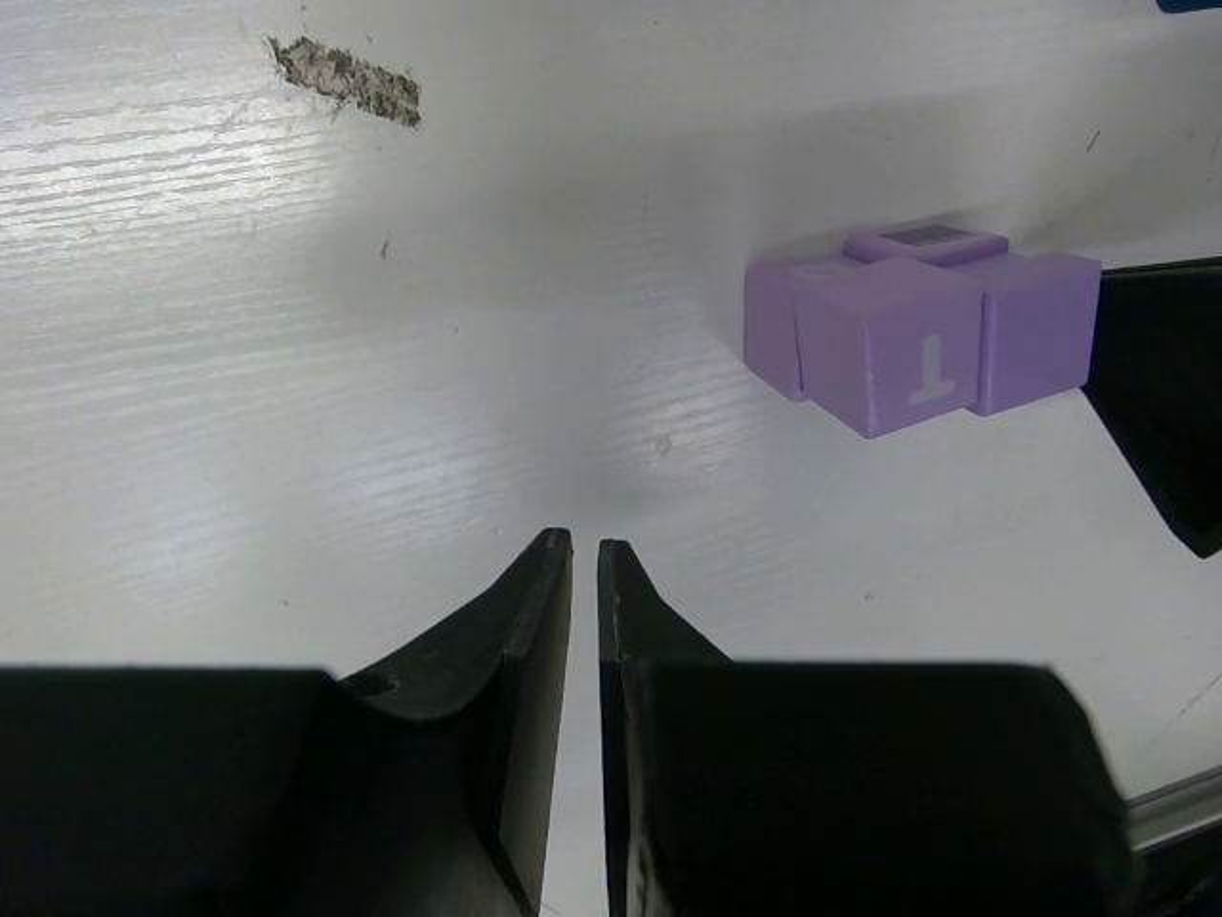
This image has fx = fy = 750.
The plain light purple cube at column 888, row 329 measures 3.9 cm across.
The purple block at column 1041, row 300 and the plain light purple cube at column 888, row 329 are 3.8 cm apart.
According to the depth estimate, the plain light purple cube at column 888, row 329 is 15.6 cm from the camera.
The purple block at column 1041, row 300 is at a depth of 16.3 cm.
